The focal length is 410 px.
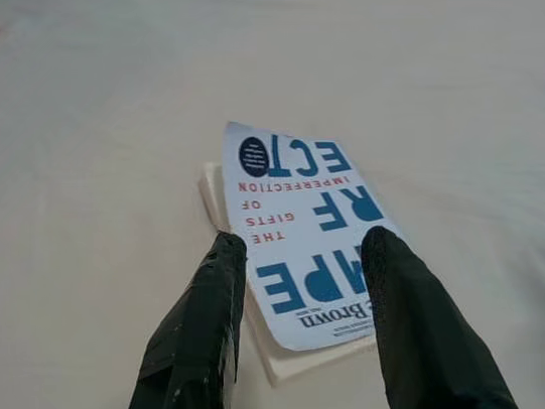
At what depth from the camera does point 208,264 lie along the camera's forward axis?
0.090 m

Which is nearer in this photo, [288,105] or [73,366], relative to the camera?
[73,366]

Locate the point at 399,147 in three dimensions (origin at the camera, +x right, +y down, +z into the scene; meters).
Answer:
(0.129, -0.058, 0.421)

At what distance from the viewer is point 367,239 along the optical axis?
0.349ft

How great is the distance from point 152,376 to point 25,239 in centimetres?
35.3

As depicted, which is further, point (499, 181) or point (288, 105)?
point (288, 105)

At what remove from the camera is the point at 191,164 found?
40.8 cm

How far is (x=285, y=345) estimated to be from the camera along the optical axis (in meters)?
0.264

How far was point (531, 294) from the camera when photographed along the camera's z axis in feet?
1.032

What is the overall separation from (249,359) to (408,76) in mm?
387

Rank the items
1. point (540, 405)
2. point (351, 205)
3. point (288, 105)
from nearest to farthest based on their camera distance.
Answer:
point (540, 405) < point (351, 205) < point (288, 105)

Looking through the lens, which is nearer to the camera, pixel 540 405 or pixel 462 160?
pixel 540 405

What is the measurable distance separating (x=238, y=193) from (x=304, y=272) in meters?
0.080

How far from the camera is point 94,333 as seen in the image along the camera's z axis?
11.84 inches

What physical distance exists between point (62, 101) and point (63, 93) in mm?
17

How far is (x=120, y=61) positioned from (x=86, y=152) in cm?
17.6

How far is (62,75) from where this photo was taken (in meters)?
0.521

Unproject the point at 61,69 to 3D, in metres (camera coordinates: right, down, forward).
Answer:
(-0.277, -0.179, 0.533)

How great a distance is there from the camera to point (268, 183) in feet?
1.132

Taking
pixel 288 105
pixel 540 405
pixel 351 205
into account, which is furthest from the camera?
pixel 288 105

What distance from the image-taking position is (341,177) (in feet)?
1.246

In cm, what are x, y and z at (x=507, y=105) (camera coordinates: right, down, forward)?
(26.1, -11.1, 46.4)

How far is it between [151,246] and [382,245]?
28.5 centimetres
